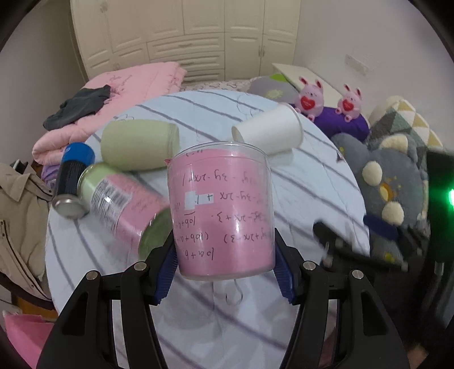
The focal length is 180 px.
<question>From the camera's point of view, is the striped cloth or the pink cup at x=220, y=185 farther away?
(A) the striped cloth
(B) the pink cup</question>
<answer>(A)</answer>
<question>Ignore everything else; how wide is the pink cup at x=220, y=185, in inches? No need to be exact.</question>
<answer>2 inches</answer>
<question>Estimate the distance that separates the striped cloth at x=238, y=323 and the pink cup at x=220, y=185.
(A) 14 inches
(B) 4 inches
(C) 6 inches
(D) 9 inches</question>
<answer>(C)</answer>
